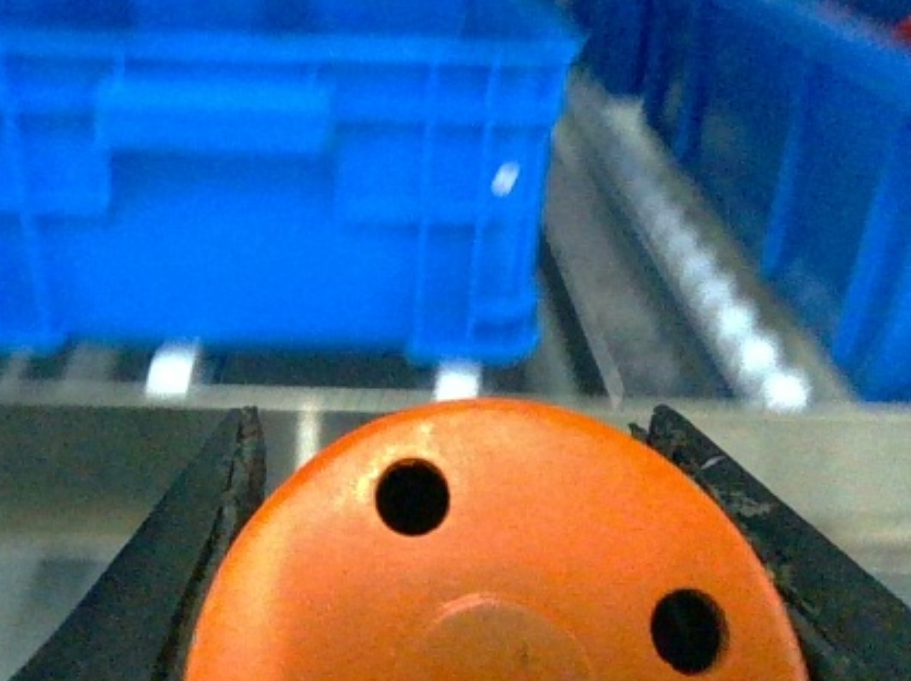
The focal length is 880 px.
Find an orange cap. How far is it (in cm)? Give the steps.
Location: (488, 590)
Edge pixels: (213, 590), (774, 590)
Span in pixels = 774 - 213 = 561 px
Physical span ≈ 4.4 cm
Distance = focal length · physical span / span in pixels = 880 · 4.4 / 561 = 6.9 cm
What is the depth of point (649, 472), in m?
0.071
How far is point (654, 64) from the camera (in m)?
0.764
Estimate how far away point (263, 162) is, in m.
0.389
